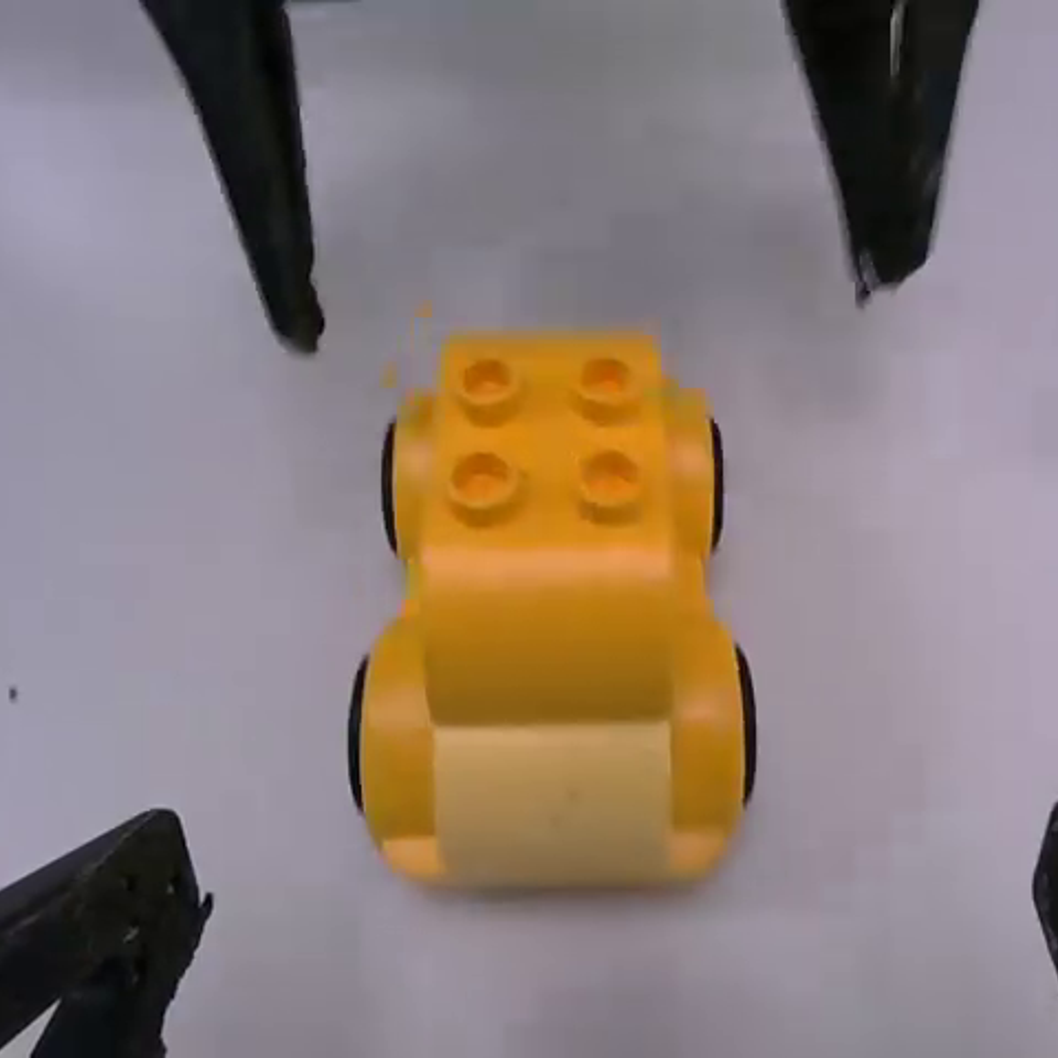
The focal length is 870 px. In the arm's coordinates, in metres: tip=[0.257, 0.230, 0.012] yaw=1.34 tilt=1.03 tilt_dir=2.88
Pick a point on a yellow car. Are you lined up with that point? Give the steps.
Yellow car: pixel (547, 620)
Going straight down, the gripper lands at: (603, 934)
Gap right in the picture ≈ -0.009 m
Gap up in the picture ≈ 0.029 m
Picture right, in the arm's axes = (cos(yaw), sin(yaw)) = (cos(1.34), sin(1.34)) = (0.229, 0.973)
Picture up, in the arm's axes = (-sin(yaw), cos(yaw)) = (-0.973, 0.229)
Move = gap right × picture right + gap up × picture up = -0.009 × (0.229, 0.973) + 0.029 × (-0.973, 0.229) = (-0.030, -0.002) m
Goal = tip + move = (0.257, 0.230) + (-0.030, -0.002) = (0.227, 0.228) m
Length of the move = √((-0.030)² + (-0.002)²) = 0.030 m
Lined up (within 0.02 m)? 0.030 ≥ 0.02, so no
